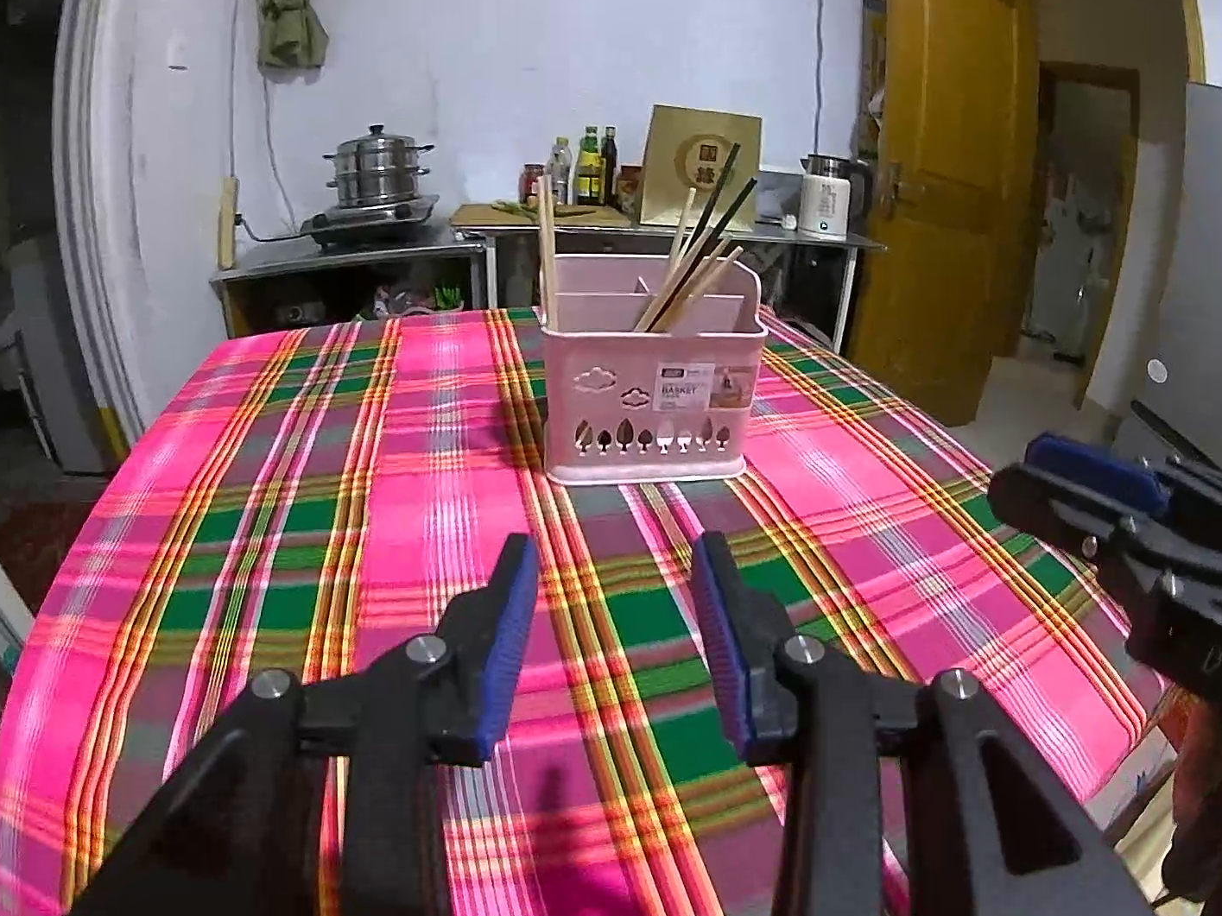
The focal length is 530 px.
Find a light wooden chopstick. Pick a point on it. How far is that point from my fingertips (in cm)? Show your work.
Where the fingertips would meet: pixel (610, 548), depth ≈ 13.1 cm
Light wooden chopstick: pixel (669, 321), depth ≈ 31.6 cm
Forward = object depth − fingertip depth = 31.6 − 13.1 = 18.5 cm
Right of the fingertips ≈ 3.5 cm
Down from the fingertips ≈ -8.8 cm
Distance = √(forward² + right² + down²) = √(18.5² + 3.5² + (-8.8)²) = 20.8 cm
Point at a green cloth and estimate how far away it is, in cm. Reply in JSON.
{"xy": [290, 29], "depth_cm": 104.6}
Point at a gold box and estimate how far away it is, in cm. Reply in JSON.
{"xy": [688, 146], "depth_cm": 115.1}
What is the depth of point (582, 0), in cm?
127.8
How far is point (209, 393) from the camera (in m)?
0.45
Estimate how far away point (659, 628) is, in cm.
25.4
